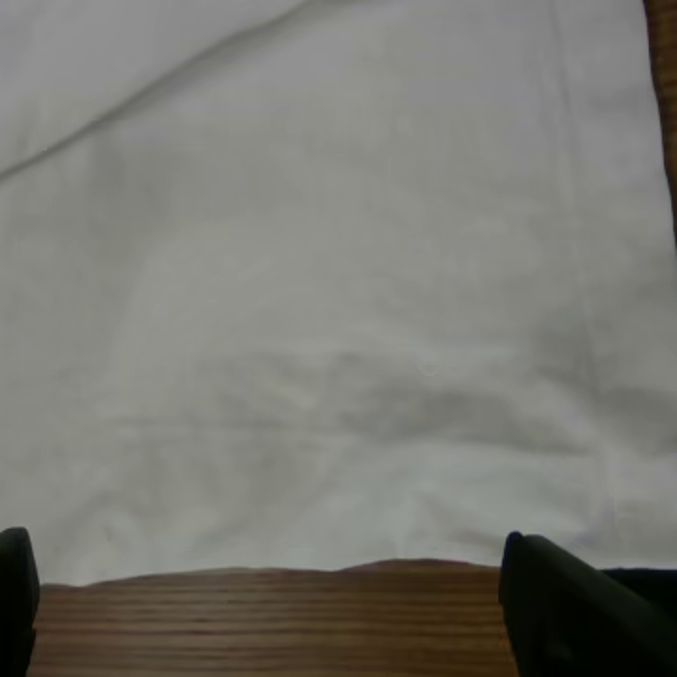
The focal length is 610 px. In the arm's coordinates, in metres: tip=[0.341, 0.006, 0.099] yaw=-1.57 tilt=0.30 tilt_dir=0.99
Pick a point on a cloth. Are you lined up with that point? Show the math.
Cloth: at (185, 281)
Spot straight below the gripper: (368, 356)
Offset right in the picture ≈ -0.064 m
Offset up in the picture ≈ 0.022 m
Picture right, in the arm's axes = (cos(yaw), sin(yaw)) = (cos(-1.57), sin(-1.57)) = (0.001, -1.000)
Picture up, in the arm's axes = (-sin(yaw), cos(yaw)) = (1.000, 0.001)
Move = offset right * picture right + offset up * picture up = -0.064 * (0.001, -1.000) + 0.022 * (1.000, 0.001) = (0.022, 0.064) m
Target = tip + move = (0.341, 0.006) + (0.022, 0.064) = (0.363, 0.070) m
Distance to move = sqrt(0.022^2 + 0.064^2) = 0.068 m
Lined up (within 0.02 m)? 0.068 >= 0.02, so no
